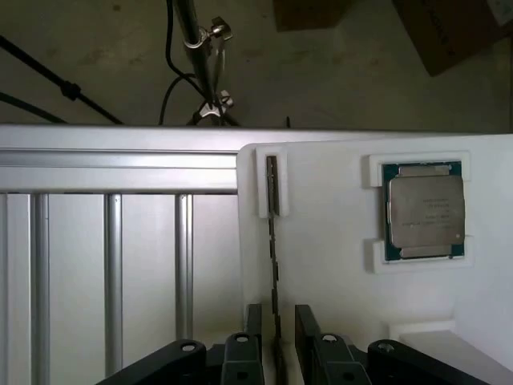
More than 2 centimeters wide: is that true of the processor chip @ (425, 226)? Yes or no? -> yes
